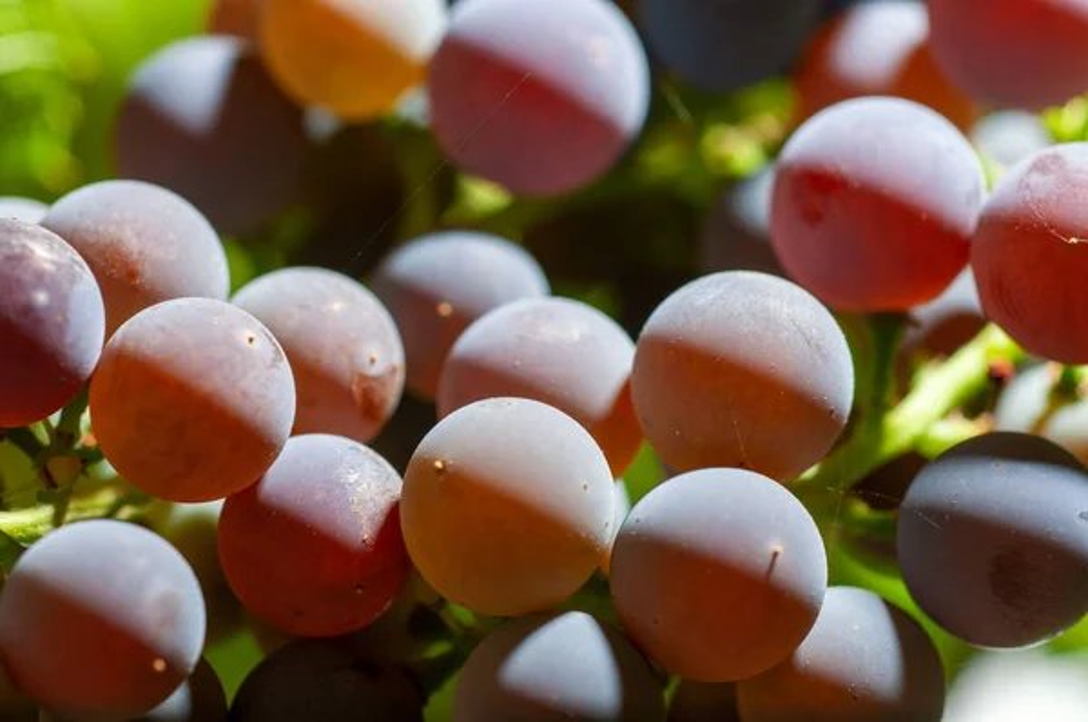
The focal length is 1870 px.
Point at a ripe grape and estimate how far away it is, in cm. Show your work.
Location: (718, 574)
Edges: (622, 623), (815, 525)
Span in the image = sqrt((815 - 622)^2 + (623 - 525)^2) = 216 px
True span: about 1.4 cm
Distance = focal length * true span / span in the image = 1870 * 1.4 / 216 = 12.1 cm
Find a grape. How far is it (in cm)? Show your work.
Location: (742, 376)
Edges: (635, 363), (853, 389)
Span in the image = sqrt((853 - 635)^2 + (389 - 363)^2) = 220 px
True span: about 1.6 cm
Distance = focal length * true span / span in the image = 1870 * 1.6 / 220 = 13.6 cm
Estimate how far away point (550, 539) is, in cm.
12.6
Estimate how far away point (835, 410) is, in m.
0.134
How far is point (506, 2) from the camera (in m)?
0.164
